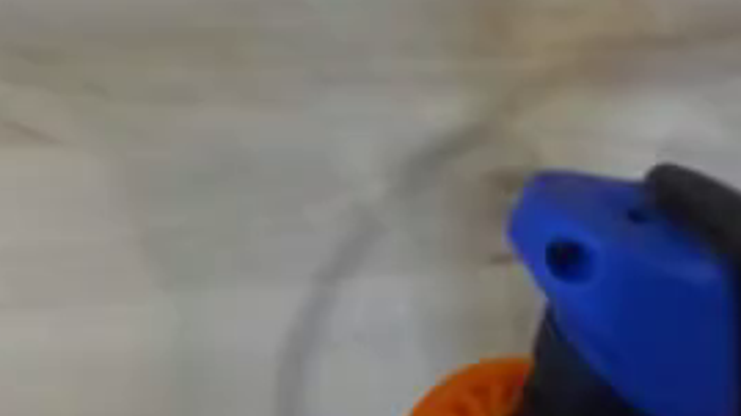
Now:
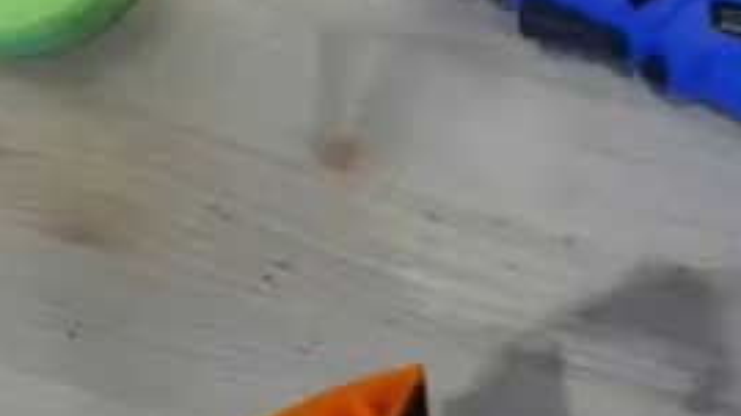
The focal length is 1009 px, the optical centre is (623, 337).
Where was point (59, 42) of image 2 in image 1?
out of view
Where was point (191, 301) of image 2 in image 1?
out of view
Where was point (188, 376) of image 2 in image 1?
out of view
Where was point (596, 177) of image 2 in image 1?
out of view
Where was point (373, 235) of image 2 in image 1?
out of view
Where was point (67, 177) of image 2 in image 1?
out of view
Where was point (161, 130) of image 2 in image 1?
out of view
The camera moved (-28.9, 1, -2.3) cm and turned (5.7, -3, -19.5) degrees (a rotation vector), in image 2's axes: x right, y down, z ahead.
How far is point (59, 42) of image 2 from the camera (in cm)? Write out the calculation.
Same point in image 1: out of view, so can't triangulate
Depth by eye ≈ 32.8 cm
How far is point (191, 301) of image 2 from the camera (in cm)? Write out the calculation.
Same point in image 1: out of view, so can't triangulate
Depth by eye ≈ 33.3 cm
